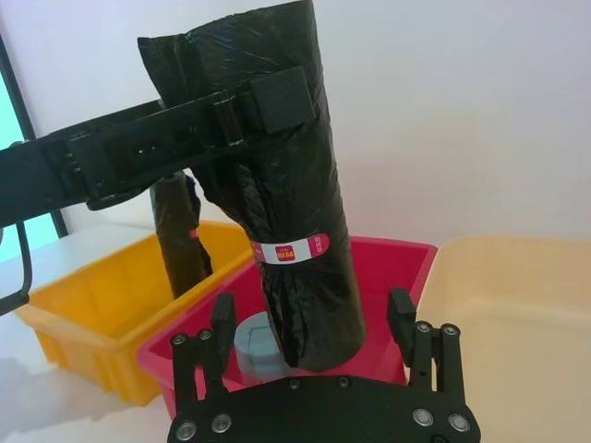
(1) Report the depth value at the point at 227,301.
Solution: 16.4 cm
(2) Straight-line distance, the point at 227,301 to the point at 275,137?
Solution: 7.8 cm
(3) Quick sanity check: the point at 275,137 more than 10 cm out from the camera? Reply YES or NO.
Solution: YES
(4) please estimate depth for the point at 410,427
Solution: 9.7 cm
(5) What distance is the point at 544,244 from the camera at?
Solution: 35.5 cm
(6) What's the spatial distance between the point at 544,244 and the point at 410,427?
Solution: 33.8 cm
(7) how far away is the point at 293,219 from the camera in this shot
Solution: 15.0 cm
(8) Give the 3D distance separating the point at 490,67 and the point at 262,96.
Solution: 36.0 cm
